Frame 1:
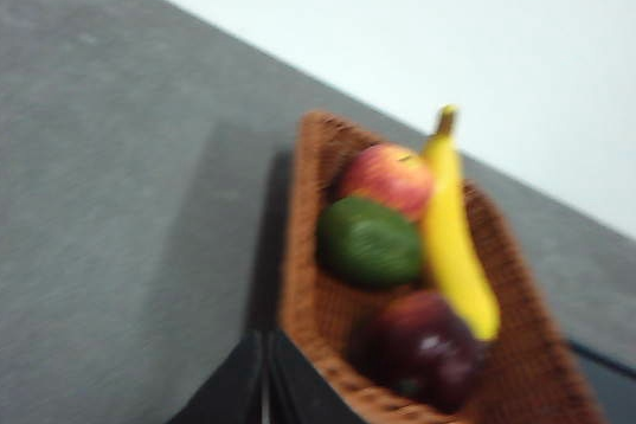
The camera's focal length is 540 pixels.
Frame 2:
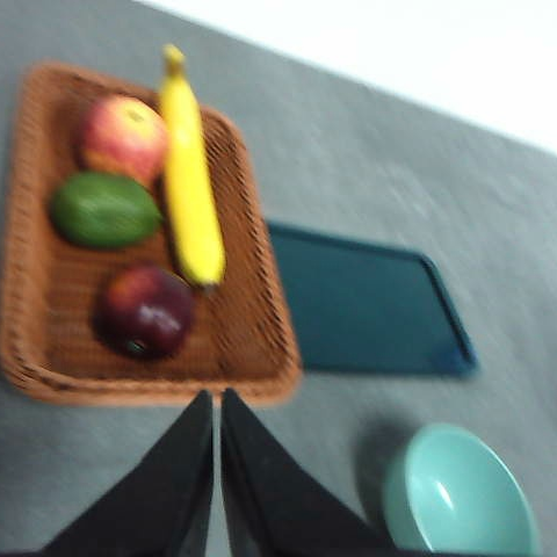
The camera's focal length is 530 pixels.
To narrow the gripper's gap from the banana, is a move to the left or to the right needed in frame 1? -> Right
